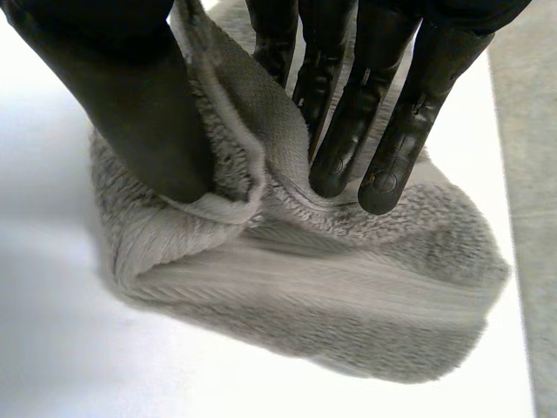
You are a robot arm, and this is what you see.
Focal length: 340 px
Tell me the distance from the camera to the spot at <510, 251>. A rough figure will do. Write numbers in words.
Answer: Fifty-nine centimetres
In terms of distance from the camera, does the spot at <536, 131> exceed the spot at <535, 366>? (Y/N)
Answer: Y
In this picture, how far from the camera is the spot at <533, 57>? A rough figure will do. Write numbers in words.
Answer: Sixty-seven centimetres
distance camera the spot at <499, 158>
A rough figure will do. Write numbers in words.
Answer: Sixty-four centimetres
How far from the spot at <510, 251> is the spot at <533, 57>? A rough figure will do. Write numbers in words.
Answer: Forty centimetres
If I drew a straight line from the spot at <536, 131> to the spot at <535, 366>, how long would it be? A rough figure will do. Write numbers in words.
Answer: Forty-one centimetres
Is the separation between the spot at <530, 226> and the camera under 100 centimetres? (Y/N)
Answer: Y
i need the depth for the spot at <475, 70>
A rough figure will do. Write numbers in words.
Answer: Sixty-four centimetres
